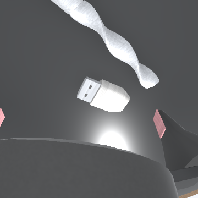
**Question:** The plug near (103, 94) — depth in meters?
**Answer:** 0.090 m

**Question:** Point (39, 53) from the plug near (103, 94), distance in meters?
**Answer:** 0.044 m

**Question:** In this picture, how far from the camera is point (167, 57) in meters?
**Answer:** 0.086 m

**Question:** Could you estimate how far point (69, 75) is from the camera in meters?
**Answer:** 0.091 m

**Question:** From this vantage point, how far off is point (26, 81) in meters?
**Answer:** 0.091 m

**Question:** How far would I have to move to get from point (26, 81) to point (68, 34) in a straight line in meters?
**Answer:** 0.040 m

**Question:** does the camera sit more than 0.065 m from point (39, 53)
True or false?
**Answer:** true

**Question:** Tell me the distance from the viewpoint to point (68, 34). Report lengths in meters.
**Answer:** 0.076 m

